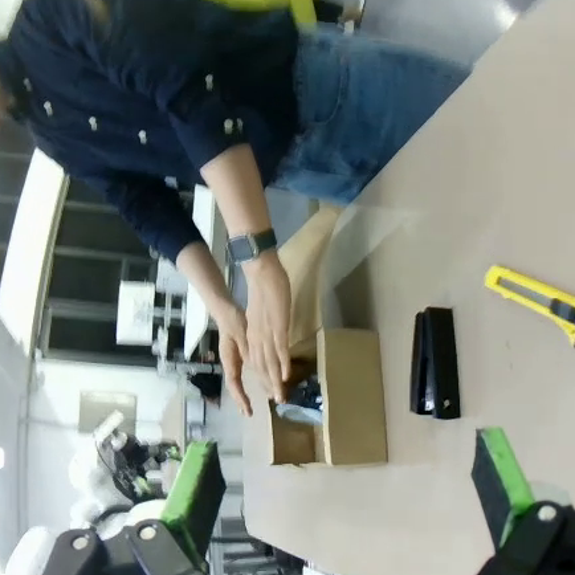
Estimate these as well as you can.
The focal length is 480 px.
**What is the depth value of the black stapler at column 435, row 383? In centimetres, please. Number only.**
48.6

